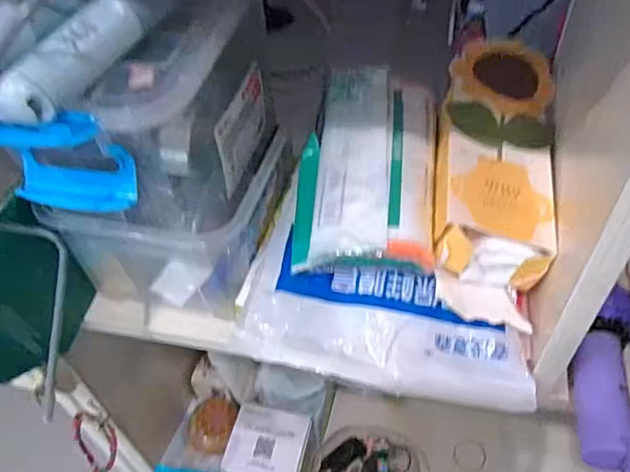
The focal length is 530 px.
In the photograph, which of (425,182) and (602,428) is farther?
(425,182)

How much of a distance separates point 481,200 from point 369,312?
10.9cm

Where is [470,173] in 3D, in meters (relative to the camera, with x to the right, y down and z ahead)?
(0.109, -0.043, 0.370)

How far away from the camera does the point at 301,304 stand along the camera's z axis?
380 millimetres

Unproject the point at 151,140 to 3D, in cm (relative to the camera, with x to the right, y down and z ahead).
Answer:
(-9.6, -5.5, 31.8)

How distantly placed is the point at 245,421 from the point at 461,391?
0.399 metres

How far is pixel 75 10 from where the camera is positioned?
28.1 cm

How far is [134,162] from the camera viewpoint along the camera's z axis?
1.042 ft

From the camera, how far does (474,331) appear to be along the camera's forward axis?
369 mm

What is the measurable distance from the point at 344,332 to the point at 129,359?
401 millimetres

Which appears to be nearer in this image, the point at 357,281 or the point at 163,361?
the point at 357,281

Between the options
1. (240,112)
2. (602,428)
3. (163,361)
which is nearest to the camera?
(602,428)

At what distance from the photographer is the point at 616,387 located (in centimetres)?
33.7

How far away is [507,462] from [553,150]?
514 millimetres

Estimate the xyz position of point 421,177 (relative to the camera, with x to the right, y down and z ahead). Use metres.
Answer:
(0.079, -0.042, 0.392)

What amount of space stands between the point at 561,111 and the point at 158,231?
32.3 centimetres

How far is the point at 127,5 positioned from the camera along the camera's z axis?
0.292 m

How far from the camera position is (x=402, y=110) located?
41.9cm

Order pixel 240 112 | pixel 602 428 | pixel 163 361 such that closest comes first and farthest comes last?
pixel 602 428, pixel 240 112, pixel 163 361

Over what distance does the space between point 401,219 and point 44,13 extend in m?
0.234

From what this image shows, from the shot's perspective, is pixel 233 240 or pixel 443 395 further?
pixel 233 240

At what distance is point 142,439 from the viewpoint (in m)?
0.685

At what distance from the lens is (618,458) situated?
0.312 meters
